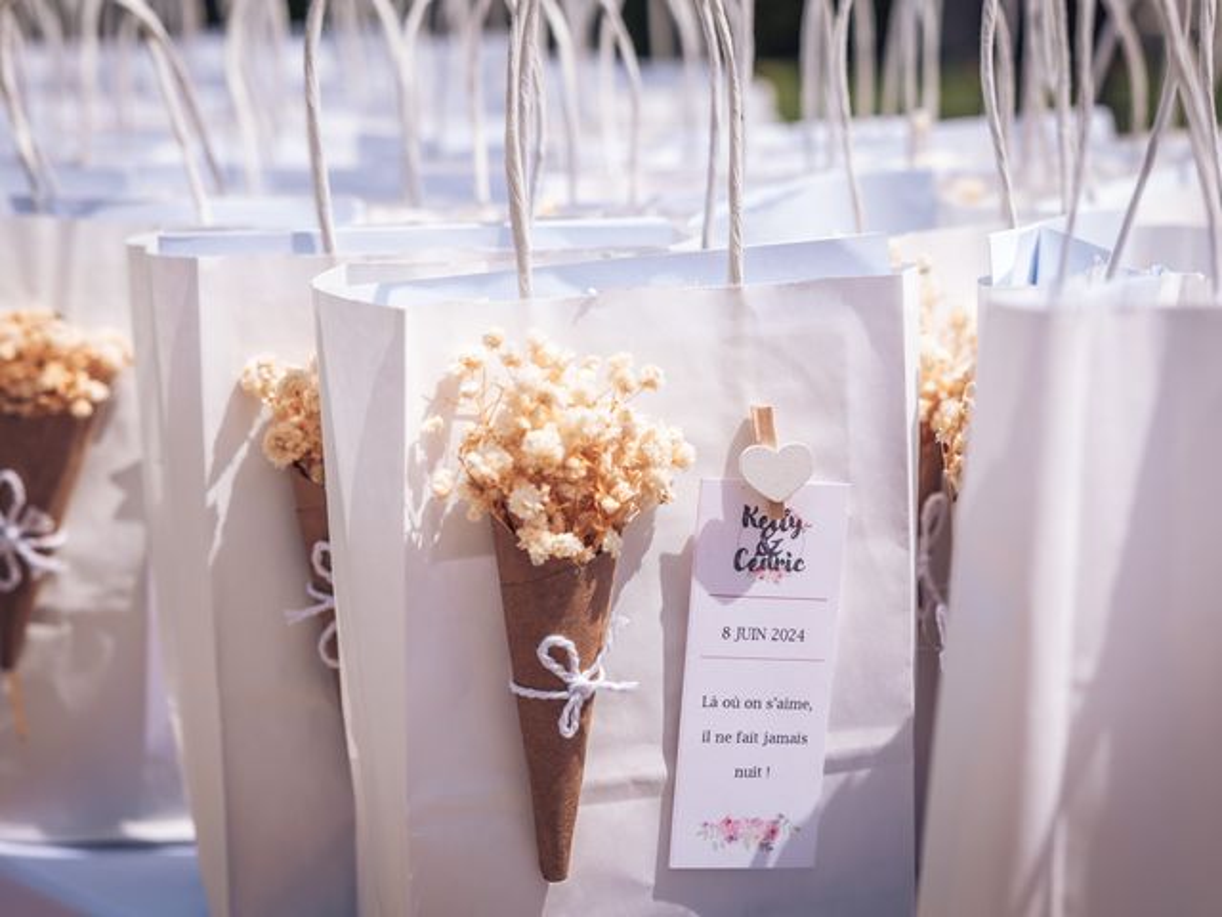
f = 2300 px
### need distance the white twine bow @ (925,570) to the twine knot @ (569,681)
(Unit: cm) Reply in plain English.
Straight-line distance, the white twine bow @ (925,570) to the twine knot @ (569,681): 15.9 centimetres.

### Find the real distance, not the image one, between the white card with border @ (758,675) and the wooden clothespin @ (774,463). (Unit: cm) Answer in a sentence.
The white card with border @ (758,675) and the wooden clothespin @ (774,463) are 7.0 centimetres apart.

### I'd like the distance from the camera to the wooden clothespin @ (774,463). (Unit: cm) Answer in a sentence.
From where the picture was taken, the wooden clothespin @ (774,463) is about 73.7 centimetres away.

### Tell me the distance from the viewpoint to the white card with border @ (758,675). (Unit: cm) Answer in a sentence.
The white card with border @ (758,675) appears at a camera distance of 74.7 centimetres.

### the depth at the surface at (527,341), in cm? Answer in a sentence.
The camera sees the surface at (527,341) at a depth of 72.2 centimetres.

### In this picture, how far from the camera is the twine knot @ (569,681), in cm? Answer in a sentence.
The camera sees the twine knot @ (569,681) at a depth of 72.5 centimetres.

